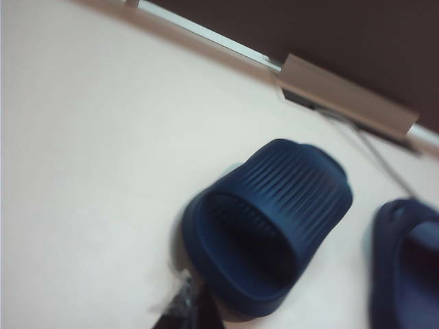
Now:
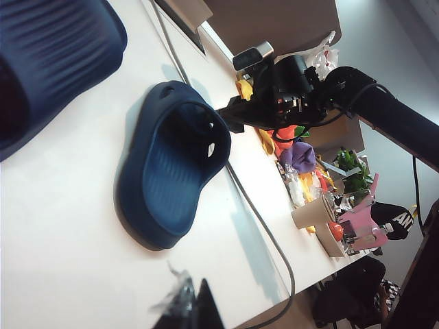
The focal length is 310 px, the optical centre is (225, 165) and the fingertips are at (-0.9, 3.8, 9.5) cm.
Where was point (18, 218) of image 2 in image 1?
out of view
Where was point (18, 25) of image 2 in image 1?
[280, 198]
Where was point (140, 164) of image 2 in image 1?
[389, 294]
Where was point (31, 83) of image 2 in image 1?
[295, 239]
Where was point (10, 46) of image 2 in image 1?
[279, 215]
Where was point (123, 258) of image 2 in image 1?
out of view
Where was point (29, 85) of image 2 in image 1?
[294, 241]
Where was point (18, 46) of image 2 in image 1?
[283, 214]
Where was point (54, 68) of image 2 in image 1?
[307, 224]
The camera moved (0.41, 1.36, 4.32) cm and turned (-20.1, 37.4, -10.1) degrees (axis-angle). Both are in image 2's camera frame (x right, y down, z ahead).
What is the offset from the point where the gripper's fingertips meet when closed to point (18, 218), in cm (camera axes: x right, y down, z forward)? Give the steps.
In image 1: out of view, so can't triangulate
Estimated depth: about 19.4 cm
Right of the camera = (x - centre x) * depth / focal length = (18 - 225) * 19.4 / 310 = -13.0 cm
Down from the camera = (y - centre y) * depth / focal length = (218 - 165) * 19.4 / 310 = 3.3 cm
Offset = (right, down, depth) - fingertips = (-13.0, 3.3, 19.4) - (-0.9, 3.8, 9.5) = (-12.1, -0.5, 9.9) cm
Between the fingers? no
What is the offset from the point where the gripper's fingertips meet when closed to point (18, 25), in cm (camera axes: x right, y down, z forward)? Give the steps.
In image 1: (280, 198)
Lens distortion: small
With the camera's turn undone = (280, 198) rotated by (20.1, -37.4, 10.1) degrees = (65, 71)
Shift in x = 65 - 18 = 47 px
Pixels from centre = 65 - 225 = -160 px
Depth = (focal length * move right - pixels from centre * move ahead) / shift = (310 * 0.41 - (-160) * 4.32) / 47 = (127.1 - (-691.2)) / 47 = 818.3 / 47 = 17.4 cm
Right of the camera = (x - centre x) * depth / focal length = (18 - 225) * 17.4 / 310 = -11.6 cm
Down from the camera = (y - centre y) * depth / focal length = (25 - 165) * 17.4 / 310 = -7.9 cm
Offset = (right, down, depth) - fingertips = (-11.6, -7.9, 17.4) - (-0.9, 3.8, 9.5) = (-10.7, -11.7, 7.9) cm
Between the fingers? no
